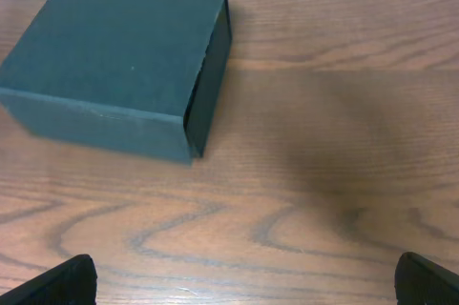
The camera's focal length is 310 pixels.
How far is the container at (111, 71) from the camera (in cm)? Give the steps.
True size ≈ 22.3 cm
Edge pixels: (16, 44), (221, 82)
Apparent size = √((221 − 16)² + (82 − 44)²) = 208 px
Depth = focal length × true size ÷ apparent size = 310 × 22.3 ÷ 208 = 33.2 cm
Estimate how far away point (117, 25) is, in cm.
33.4
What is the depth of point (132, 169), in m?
0.37
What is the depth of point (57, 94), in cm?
29.8
